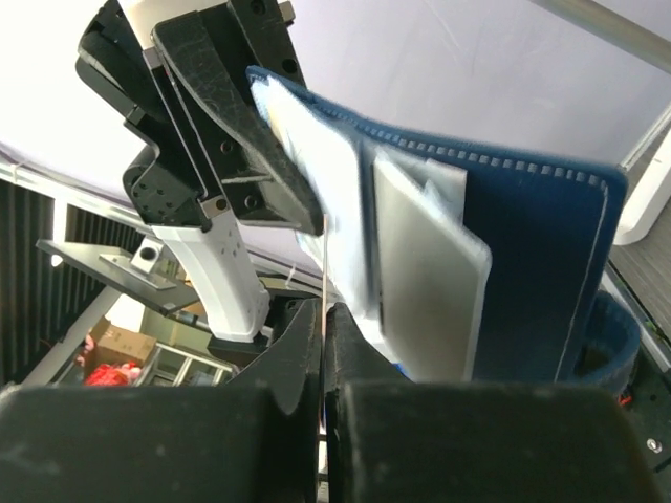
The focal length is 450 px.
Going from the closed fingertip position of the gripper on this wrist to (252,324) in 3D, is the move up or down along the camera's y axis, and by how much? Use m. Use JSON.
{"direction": "down", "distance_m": 0.057}

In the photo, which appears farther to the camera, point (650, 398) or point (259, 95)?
point (650, 398)

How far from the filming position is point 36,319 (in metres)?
3.682

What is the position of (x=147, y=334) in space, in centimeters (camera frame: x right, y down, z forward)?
(-171.5, 76.0, 409.9)

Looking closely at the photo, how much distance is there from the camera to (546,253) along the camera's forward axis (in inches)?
4.53

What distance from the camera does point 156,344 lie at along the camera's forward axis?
4.089 metres

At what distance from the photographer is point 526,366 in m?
0.135

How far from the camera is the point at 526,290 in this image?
0.123 m

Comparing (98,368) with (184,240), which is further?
(98,368)

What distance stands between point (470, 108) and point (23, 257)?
358.7 centimetres

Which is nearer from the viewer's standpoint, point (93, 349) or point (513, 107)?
point (513, 107)

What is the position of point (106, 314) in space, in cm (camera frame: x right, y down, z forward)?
(-212.3, 58.8, 416.0)

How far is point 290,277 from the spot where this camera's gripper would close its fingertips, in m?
0.653

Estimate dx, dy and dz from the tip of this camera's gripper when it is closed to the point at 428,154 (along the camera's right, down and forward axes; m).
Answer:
(0.029, -0.045, -0.029)

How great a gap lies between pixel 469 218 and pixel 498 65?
56.2 cm

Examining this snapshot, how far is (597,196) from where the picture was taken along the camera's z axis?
104 millimetres

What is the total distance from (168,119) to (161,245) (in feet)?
1.643

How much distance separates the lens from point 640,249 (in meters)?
0.496

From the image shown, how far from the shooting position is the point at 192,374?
13.689 ft

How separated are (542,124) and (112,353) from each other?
4084mm

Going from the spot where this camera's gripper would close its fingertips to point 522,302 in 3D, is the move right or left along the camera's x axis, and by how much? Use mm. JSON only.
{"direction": "right", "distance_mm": 56}

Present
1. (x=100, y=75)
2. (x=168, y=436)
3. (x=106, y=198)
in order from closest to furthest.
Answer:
1. (x=168, y=436)
2. (x=100, y=75)
3. (x=106, y=198)

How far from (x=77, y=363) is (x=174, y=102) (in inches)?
172.01

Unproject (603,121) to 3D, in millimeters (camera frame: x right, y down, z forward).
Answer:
(368, -179, 623)

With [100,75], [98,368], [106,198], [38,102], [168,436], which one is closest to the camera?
[168,436]

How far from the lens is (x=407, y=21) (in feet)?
1.903

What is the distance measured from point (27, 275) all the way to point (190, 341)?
4.813 ft
